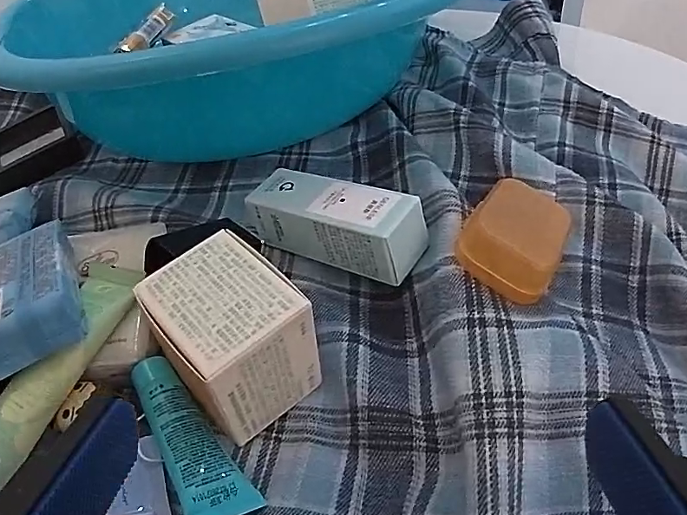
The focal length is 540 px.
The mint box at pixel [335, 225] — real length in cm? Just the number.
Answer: 8.4
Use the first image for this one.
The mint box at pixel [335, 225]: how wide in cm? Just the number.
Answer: 3.7
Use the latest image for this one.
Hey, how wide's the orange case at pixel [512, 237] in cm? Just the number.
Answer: 4.1
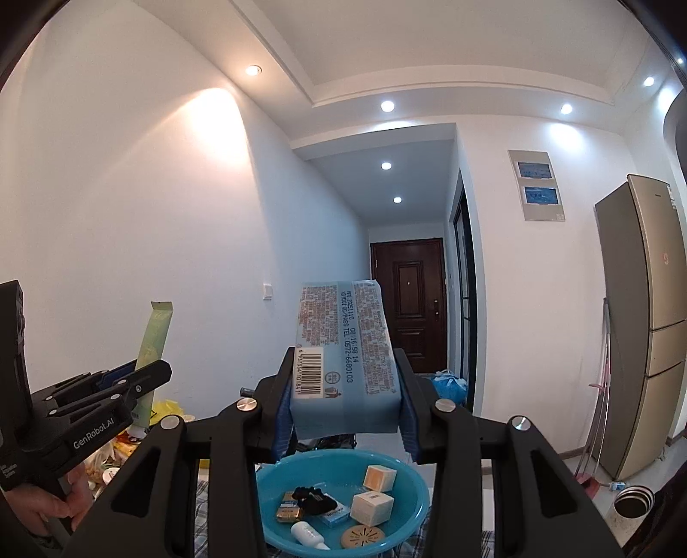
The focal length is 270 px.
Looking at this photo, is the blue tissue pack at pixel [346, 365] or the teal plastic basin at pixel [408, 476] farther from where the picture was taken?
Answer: teal plastic basin
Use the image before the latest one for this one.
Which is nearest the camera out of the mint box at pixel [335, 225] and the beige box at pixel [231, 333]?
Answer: beige box
